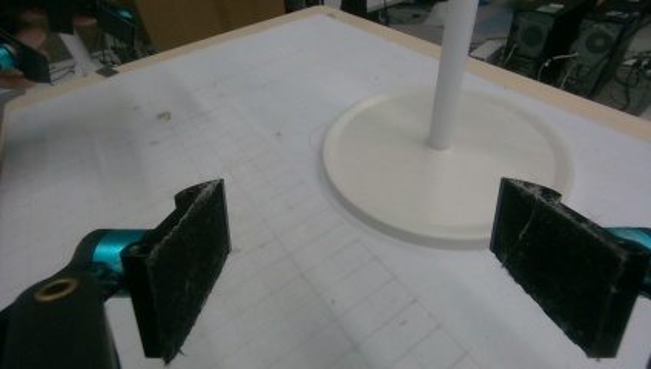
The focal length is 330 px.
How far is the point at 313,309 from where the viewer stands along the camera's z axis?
8.19 inches

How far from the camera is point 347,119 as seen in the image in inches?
13.36

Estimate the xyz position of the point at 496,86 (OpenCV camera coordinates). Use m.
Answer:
(0.195, -0.111, 0.380)

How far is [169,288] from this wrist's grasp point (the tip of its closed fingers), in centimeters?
6.2

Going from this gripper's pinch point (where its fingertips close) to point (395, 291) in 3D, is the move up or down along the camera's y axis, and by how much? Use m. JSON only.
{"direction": "down", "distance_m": 0.062}

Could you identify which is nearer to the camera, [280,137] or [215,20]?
[280,137]

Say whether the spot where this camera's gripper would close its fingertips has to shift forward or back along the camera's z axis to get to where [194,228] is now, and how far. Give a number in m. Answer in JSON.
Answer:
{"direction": "back", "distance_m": 0.034}

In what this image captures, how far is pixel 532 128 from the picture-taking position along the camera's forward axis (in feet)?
0.98

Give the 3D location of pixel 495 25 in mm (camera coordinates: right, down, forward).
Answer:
(1112, -1039, 2178)

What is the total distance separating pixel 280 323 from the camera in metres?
0.20

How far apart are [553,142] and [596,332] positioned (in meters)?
0.27

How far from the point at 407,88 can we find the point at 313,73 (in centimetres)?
13.7

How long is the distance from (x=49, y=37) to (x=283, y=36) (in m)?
2.28

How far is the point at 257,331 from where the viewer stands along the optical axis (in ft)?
0.66

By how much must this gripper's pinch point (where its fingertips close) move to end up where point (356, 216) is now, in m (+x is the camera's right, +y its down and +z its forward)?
(0.015, 0.018, 0.144)

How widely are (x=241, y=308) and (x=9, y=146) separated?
1.232ft

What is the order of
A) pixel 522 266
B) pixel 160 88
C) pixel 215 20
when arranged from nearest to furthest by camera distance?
pixel 522 266
pixel 160 88
pixel 215 20

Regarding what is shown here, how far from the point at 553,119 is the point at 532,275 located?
1.017 feet

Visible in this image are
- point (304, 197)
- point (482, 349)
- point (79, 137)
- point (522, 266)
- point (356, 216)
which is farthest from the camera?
point (79, 137)

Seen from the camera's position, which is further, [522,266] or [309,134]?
[309,134]

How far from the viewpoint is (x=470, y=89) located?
1.169 feet

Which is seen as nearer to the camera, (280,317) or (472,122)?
(280,317)

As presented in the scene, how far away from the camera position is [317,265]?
231 millimetres

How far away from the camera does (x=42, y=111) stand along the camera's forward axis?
44.2 centimetres

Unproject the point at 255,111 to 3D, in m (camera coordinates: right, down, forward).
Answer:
(-0.081, -0.084, 0.387)

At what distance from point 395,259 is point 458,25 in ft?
0.53

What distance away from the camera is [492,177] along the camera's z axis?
260 mm
